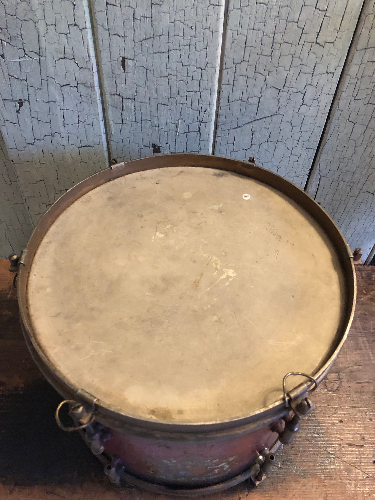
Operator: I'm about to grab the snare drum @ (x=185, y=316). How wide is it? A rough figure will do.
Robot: It's about 29 centimeters across.
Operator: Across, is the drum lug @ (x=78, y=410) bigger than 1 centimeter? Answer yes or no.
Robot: Yes
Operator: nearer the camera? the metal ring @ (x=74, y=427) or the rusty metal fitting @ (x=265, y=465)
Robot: It's the metal ring.
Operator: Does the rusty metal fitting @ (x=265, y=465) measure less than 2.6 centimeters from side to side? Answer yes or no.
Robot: Yes
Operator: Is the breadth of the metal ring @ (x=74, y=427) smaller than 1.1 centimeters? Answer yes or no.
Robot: No
